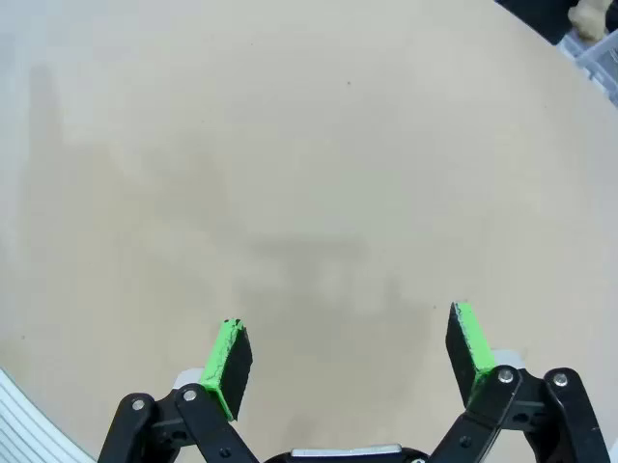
<question>More than 50 centimetres between the camera and the spot at (123, 159)?</question>
<answer>no</answer>
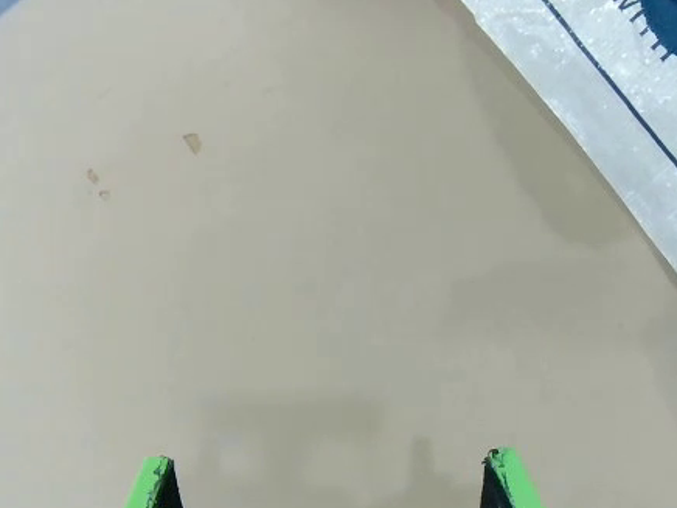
<question>More than 10 centimetres between the camera and the spot at (2, 179)?</question>
<answer>yes</answer>
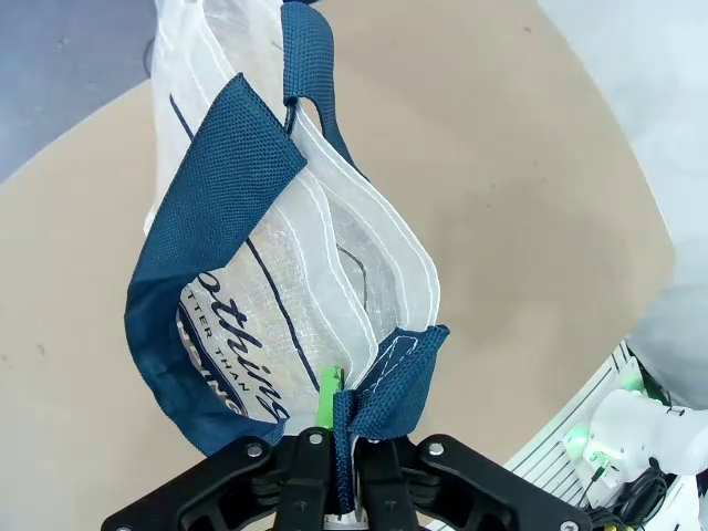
<question>More than 5.5 centimetres between the camera and the spot at (302, 292)?</question>
<answer>yes</answer>
